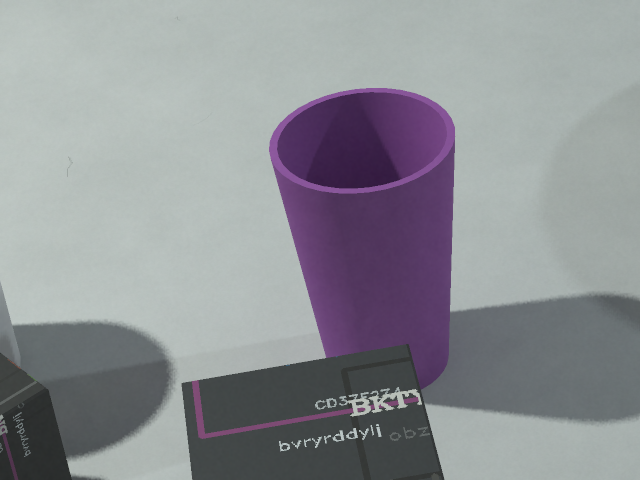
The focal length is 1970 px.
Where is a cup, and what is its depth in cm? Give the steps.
Position in the image: (377, 231)
Opposite edges: (292, 235), (451, 239)
Size in pixels = √((451 - 292)² + (239 - 235)²) = 159 px
True size ≈ 5.9 cm
Depth = focal length · true size / size in pixels = 1970 · 5.9 / 159 = 73.1 cm
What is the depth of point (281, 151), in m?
0.72
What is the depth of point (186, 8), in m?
1.02
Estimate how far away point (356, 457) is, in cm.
53.9
